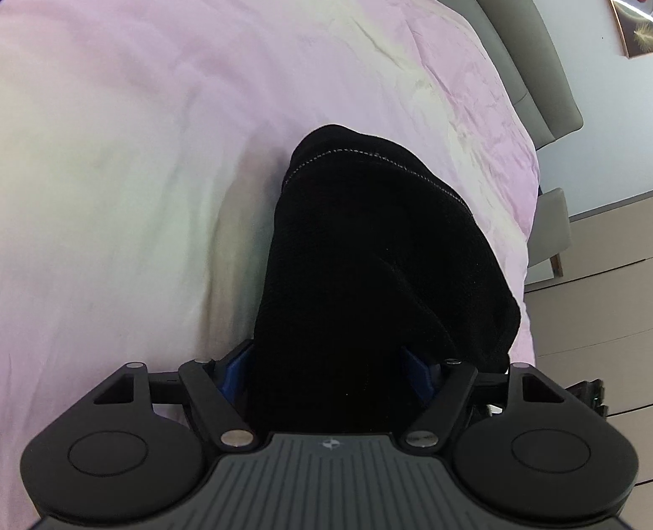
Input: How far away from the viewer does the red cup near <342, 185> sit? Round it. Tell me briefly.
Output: I'd need a view that shows the red cup, and this one doesn't.
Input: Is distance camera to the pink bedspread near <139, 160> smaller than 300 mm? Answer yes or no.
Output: yes
